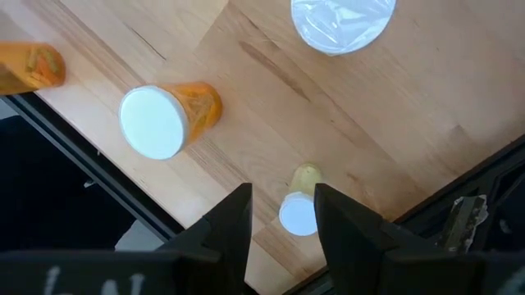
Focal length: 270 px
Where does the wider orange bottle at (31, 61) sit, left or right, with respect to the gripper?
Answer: Should be left.
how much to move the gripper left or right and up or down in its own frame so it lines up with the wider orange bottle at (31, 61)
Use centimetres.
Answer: Move 19.3 centimetres left and 4.7 centimetres up.
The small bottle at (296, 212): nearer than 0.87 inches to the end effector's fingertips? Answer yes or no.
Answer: no
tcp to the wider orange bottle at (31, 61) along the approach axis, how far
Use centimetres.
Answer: Roughly 12.2 centimetres.
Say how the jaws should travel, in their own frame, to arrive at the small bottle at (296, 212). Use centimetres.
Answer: The gripper should go 1.0 centimetres right, 3.4 centimetres down and 3.7 centimetres forward.
